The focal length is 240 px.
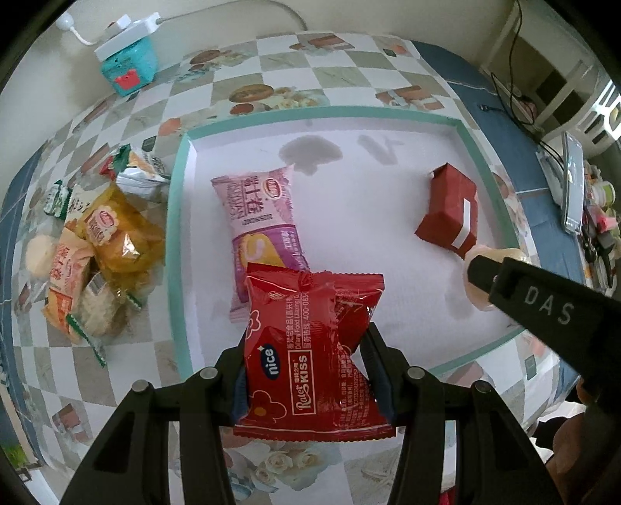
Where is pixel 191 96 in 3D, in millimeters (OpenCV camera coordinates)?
(-149, -216, 219)

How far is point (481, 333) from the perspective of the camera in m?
0.167

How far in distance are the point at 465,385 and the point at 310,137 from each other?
26.5 cm

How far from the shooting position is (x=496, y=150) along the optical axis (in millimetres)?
221

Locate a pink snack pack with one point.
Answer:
(260, 225)

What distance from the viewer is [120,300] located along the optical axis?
151 millimetres

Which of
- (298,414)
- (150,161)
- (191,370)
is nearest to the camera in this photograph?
(298,414)

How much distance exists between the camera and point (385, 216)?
186 millimetres

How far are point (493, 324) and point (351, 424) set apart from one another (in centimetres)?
17.8

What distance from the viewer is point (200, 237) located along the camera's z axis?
0.175m

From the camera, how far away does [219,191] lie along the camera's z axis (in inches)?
5.97

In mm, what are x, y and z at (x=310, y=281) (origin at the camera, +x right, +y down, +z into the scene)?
(0, 6, 105)

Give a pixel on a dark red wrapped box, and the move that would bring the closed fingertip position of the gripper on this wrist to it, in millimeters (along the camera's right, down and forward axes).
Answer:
[450,210], offset (110, -79, 29)

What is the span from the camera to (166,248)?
0.144 meters

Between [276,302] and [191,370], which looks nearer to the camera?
[276,302]

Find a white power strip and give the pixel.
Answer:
(132, 35)

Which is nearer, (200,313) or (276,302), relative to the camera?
(276,302)

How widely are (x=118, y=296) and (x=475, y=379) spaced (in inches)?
12.41

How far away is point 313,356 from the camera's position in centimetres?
8.7

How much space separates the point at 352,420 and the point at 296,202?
0.513 feet
